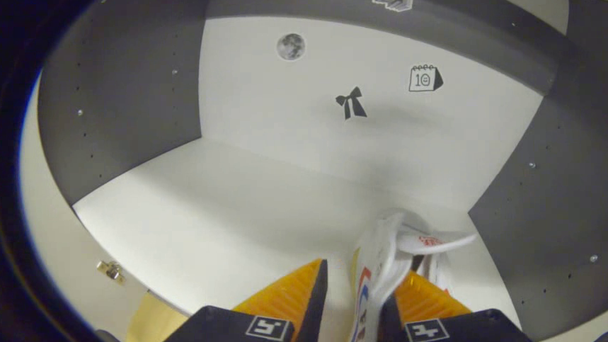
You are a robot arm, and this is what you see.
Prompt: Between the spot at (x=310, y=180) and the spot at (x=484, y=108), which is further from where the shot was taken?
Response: The spot at (x=310, y=180)

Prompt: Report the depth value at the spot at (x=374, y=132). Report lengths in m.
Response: 0.279 metres

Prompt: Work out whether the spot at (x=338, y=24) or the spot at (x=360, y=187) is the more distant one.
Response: The spot at (x=360, y=187)

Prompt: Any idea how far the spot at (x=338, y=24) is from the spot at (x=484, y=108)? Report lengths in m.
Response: 0.211 metres

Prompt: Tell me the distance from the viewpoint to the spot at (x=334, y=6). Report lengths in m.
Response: 0.194 metres

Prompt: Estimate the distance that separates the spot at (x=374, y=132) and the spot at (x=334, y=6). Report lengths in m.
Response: 0.193 metres

